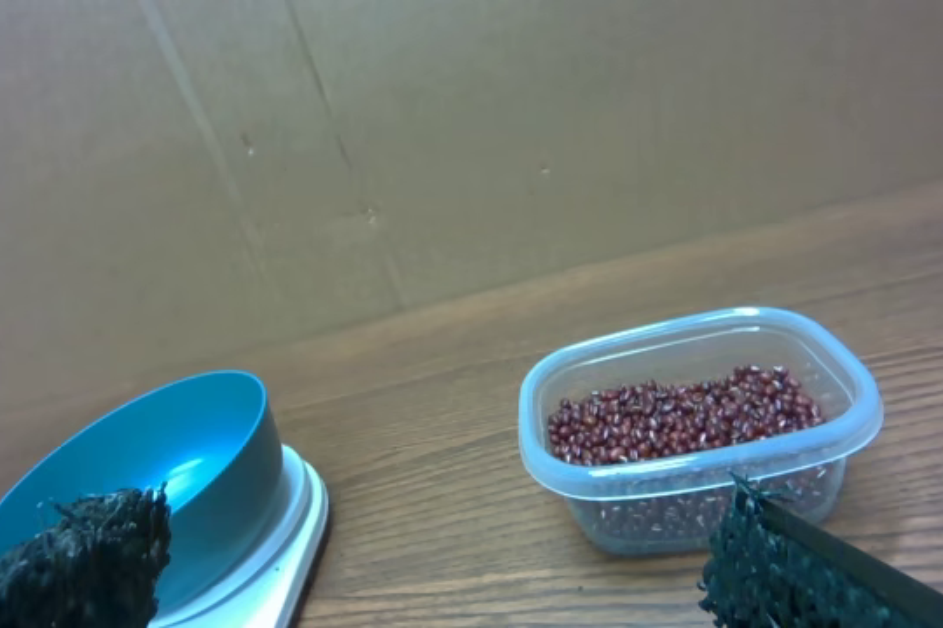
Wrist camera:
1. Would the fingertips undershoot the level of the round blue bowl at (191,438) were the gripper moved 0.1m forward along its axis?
Yes
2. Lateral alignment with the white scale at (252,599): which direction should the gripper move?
left
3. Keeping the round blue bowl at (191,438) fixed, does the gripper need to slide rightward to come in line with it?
No
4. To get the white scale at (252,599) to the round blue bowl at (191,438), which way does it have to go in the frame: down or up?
up
